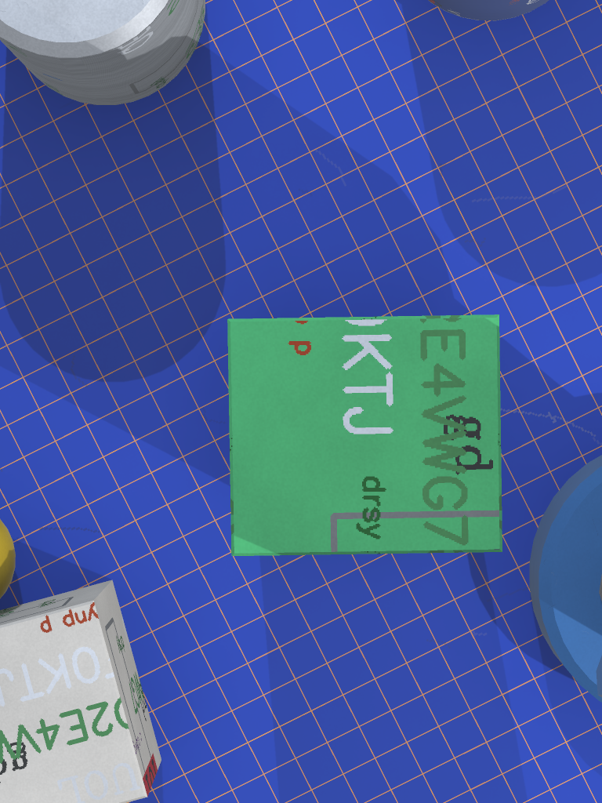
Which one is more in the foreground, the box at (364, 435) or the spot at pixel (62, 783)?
The box at (364, 435)
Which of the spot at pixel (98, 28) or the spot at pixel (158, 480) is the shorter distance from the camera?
The spot at pixel (98, 28)
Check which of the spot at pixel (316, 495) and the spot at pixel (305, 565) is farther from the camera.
The spot at pixel (305, 565)
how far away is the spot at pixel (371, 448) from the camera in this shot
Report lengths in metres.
0.464 m
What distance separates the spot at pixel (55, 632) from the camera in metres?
0.602 m
